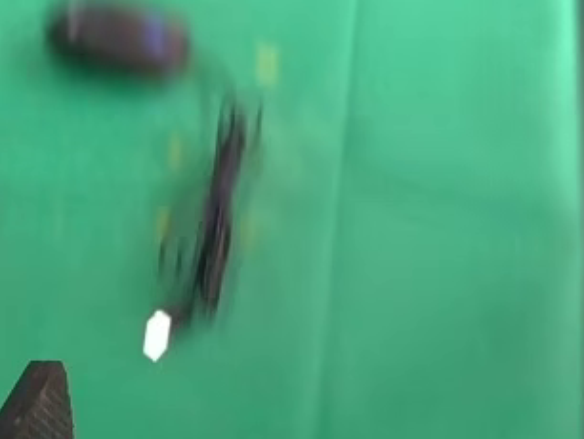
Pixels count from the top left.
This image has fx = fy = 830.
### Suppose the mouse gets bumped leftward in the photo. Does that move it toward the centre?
no

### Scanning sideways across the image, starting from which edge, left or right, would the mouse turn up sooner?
left

